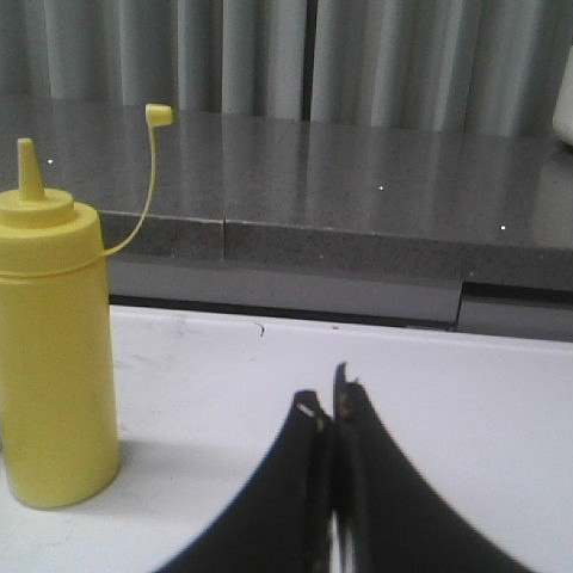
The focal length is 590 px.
Quick one: lateral offset from the jaws to the bottle seen at (35, 244)?
Left: 13.9 centimeters.
if the hand moves 20 centimeters straight ahead, does it still fall short of the bottle seen at (35, 244)
(Y/N)
N.
